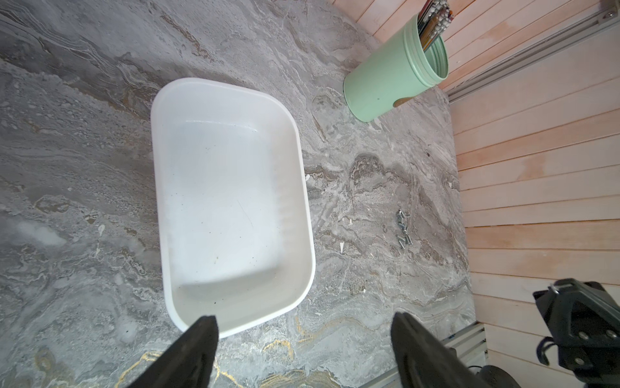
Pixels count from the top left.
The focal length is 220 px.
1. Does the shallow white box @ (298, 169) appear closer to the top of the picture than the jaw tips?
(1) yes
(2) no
(1)
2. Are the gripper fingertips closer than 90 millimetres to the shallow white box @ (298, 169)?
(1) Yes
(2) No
(2)
